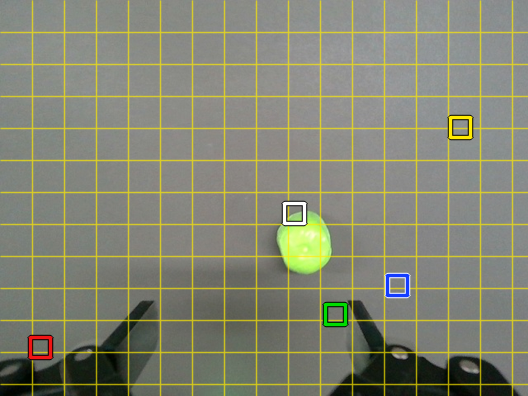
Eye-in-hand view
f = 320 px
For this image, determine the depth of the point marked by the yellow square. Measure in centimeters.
39.5 centimetres.
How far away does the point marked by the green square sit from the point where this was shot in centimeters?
43.9 centimetres.
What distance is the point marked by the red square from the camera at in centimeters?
48.0 centimetres.
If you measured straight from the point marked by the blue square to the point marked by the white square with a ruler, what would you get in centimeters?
17.1 centimetres.
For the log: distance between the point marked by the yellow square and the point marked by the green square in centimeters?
29.3 centimetres.
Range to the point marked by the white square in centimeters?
42.5 centimetres.
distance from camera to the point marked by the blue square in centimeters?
42.7 centimetres.
